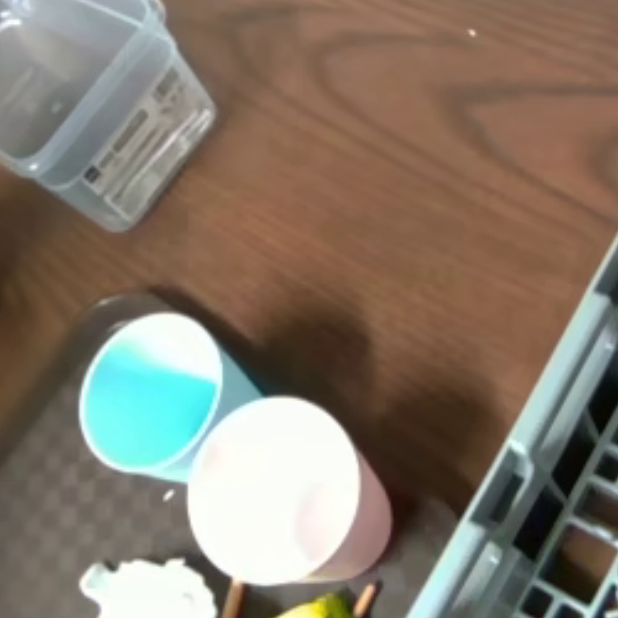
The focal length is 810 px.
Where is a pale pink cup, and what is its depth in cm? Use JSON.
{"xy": [287, 503], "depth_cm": 36.1}
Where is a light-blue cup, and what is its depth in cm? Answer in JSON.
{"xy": [166, 384], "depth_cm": 40.7}
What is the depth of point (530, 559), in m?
0.332
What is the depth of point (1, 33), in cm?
68.6
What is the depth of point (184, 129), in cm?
52.0
